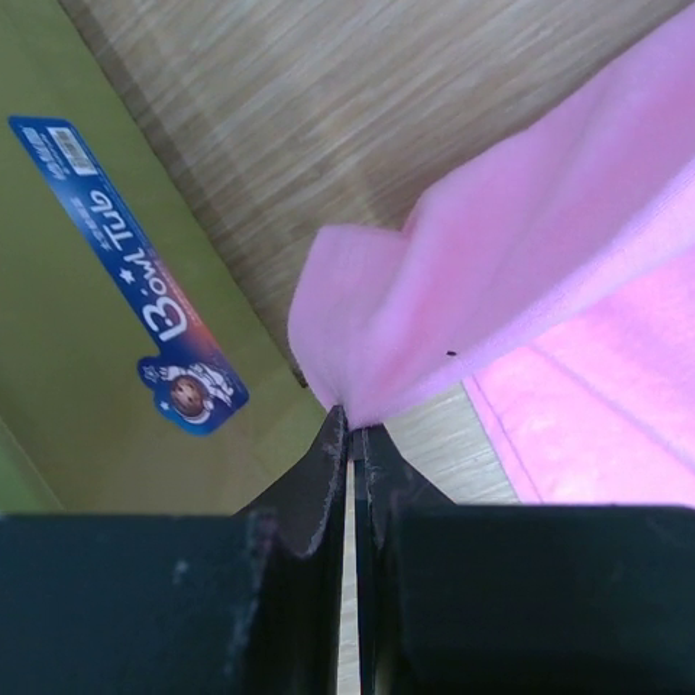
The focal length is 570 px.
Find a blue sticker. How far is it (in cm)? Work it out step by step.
Pixel: (197, 390)
Edge pixels: (18, 116), (219, 424)
Size in pixels = √((219 − 18)² + (424 − 116)²) = 368 px
Physical size ≈ 12.1 cm
Depth = focal length × physical size ÷ size in pixels = 570 × 12.1 ÷ 368 = 18.7 cm
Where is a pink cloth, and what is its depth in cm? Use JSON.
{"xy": [676, 174], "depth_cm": 15.3}
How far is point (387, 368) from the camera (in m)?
0.154
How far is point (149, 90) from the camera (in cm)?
26.4
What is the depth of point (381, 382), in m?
0.150
